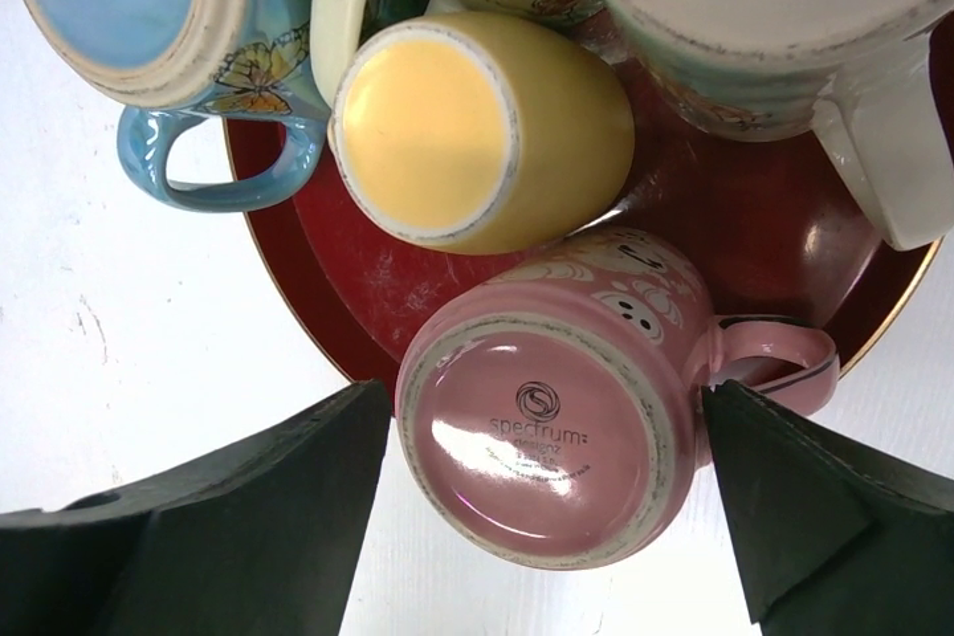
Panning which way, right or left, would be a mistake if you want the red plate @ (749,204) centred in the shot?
left

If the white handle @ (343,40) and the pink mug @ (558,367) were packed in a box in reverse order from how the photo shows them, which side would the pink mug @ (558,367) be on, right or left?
left

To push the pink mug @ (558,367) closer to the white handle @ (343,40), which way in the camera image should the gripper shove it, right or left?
left

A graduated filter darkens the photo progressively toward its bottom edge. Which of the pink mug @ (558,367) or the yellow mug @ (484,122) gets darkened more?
the pink mug

